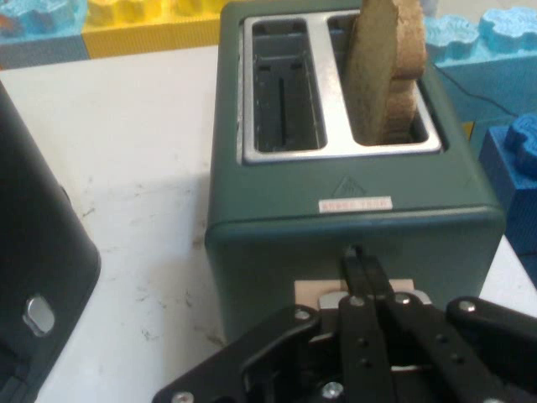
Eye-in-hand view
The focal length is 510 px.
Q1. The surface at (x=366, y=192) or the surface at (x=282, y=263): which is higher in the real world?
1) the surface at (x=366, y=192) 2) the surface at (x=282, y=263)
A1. 1) the surface at (x=366, y=192)

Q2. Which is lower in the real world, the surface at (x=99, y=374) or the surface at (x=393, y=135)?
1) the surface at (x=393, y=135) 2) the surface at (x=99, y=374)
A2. 2) the surface at (x=99, y=374)

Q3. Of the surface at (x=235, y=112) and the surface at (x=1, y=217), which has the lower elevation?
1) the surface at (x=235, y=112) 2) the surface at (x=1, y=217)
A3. 2) the surface at (x=1, y=217)

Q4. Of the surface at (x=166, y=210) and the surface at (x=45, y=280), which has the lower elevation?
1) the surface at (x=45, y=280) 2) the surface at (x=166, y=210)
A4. 2) the surface at (x=166, y=210)

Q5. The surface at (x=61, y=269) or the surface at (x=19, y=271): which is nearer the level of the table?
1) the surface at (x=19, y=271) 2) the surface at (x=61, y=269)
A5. 2) the surface at (x=61, y=269)

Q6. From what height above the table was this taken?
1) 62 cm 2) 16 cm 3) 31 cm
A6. 3) 31 cm

